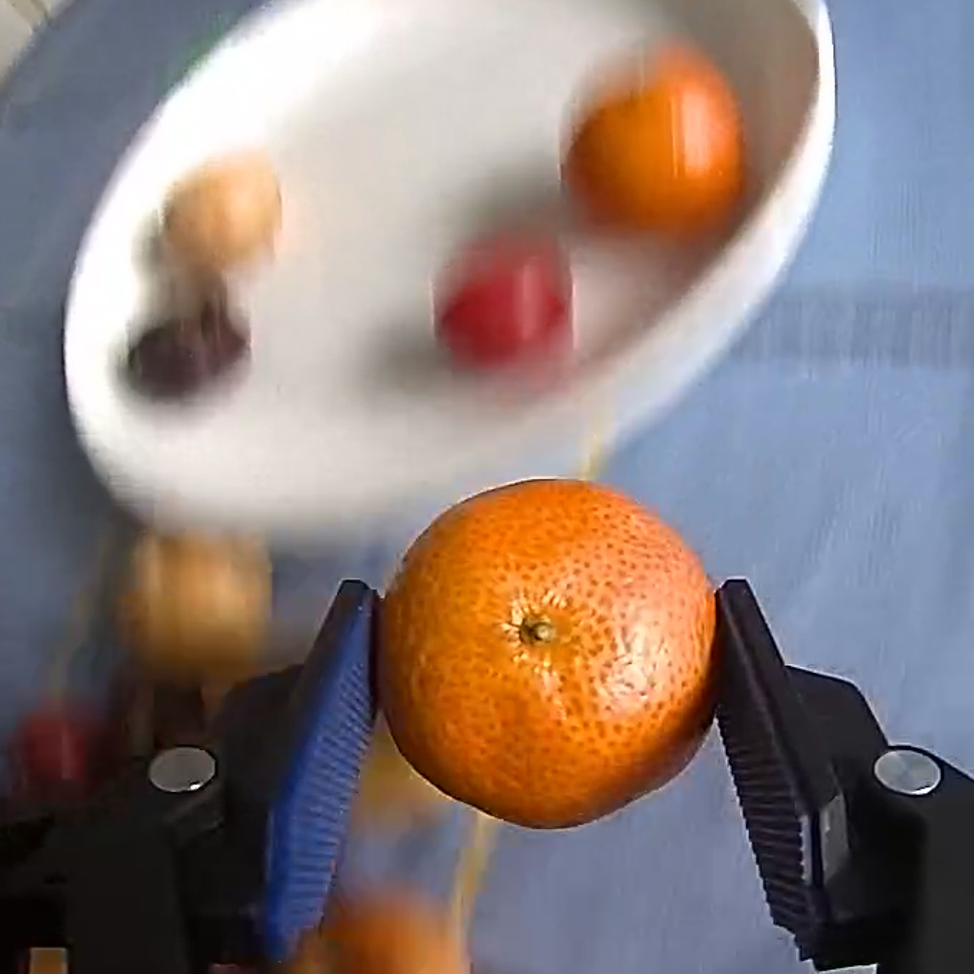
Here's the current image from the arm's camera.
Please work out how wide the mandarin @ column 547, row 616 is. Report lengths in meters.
0.042
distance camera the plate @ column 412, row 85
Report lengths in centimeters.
31.5
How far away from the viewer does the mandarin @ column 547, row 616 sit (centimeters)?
10.2
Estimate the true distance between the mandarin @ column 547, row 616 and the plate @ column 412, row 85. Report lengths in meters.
0.259
